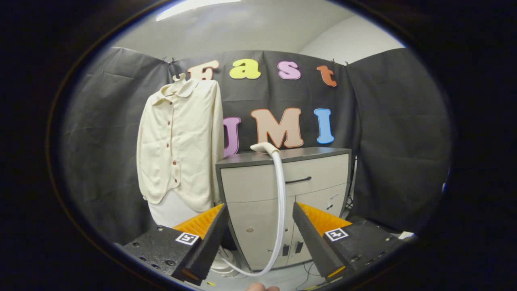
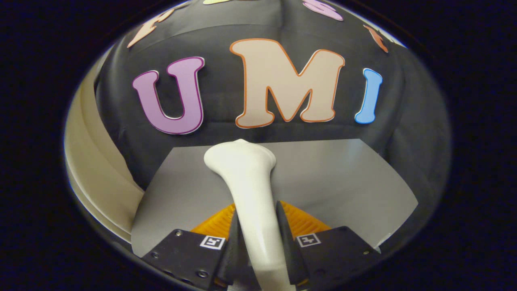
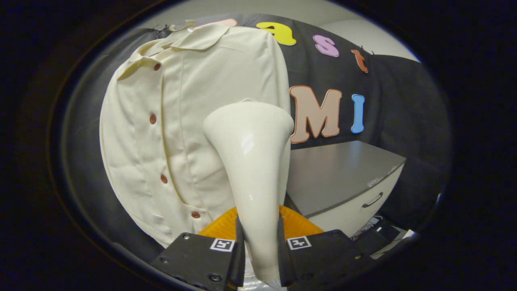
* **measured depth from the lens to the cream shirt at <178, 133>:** 15.0 cm
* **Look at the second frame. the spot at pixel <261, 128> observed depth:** 42.0 cm
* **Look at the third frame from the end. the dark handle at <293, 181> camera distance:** 43.2 cm
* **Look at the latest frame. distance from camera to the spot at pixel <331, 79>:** 54.7 cm
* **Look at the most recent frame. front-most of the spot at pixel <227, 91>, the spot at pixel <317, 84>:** the spot at pixel <227, 91>
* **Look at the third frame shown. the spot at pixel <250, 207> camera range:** 10.2 cm
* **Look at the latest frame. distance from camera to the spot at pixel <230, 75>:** 14.8 cm
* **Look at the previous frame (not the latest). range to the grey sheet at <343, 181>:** 19.0 cm
